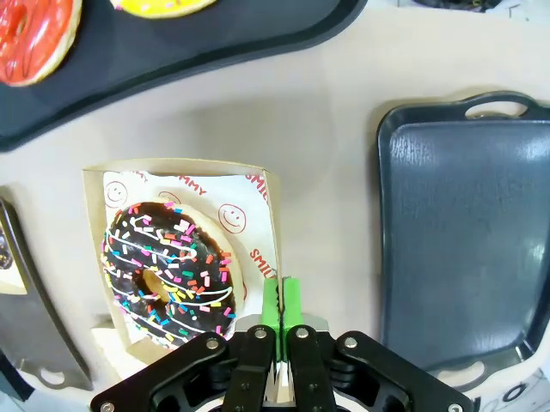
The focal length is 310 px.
What distance separates the spot at pixel (429, 299) from the box wall at (275, 217), in cm? Answer in JSON. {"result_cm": 28.9}
Tell me the distance between the camera and the box wall at (275, 217). [cm] Answer in JSON. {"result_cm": 14.5}
How far off is the spot at pixel (259, 265) from whoever took this picture, in cm? Answer in JSON. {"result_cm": 15.5}
Depth of the spot at pixel (118, 286) from the viewer, in cm? Answer in JSON. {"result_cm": 16.7}
Which is closest to the camera between the spot at pixel (132, 343) and the spot at pixel (203, 179)? Answer in JSON. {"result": "spot at pixel (203, 179)"}
For this image, determine the depth of the spot at pixel (429, 299). [cm] Answer in JSON. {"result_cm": 33.9}
Tell me the distance from the viewpoint to the spot at pixel (331, 392). [cm] Answer in JSON. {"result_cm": 7.2}
What's the distance to the spot at pixel (216, 320) from the camera position, in cm? Answer in JSON. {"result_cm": 16.0}
